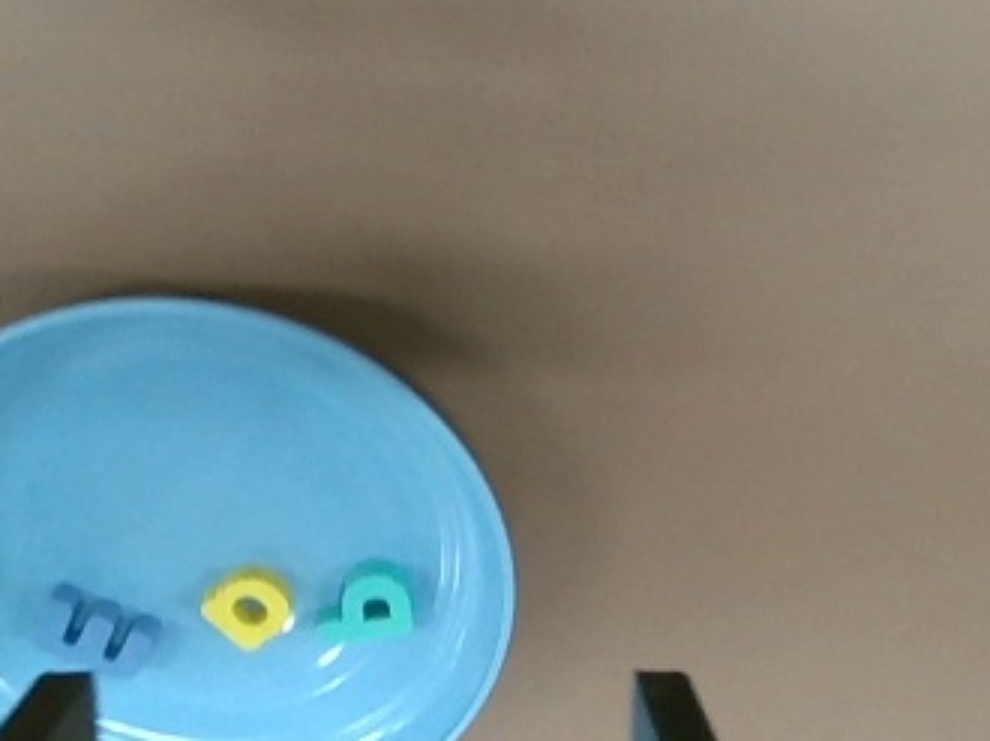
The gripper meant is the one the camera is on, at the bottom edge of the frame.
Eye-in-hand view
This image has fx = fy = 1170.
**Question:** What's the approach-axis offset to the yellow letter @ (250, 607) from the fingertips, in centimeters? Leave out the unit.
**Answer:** 20.2

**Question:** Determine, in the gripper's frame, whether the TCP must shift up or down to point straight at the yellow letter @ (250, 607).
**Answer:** down

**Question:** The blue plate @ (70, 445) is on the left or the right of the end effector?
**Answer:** left

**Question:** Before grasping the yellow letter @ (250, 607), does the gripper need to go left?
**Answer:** yes

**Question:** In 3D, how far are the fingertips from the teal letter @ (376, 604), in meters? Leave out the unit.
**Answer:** 0.213

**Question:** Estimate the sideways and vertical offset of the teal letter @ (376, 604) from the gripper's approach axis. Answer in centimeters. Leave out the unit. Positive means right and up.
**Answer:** [-1.0, -6.1]

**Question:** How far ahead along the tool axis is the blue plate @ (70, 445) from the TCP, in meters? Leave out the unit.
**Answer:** 0.186

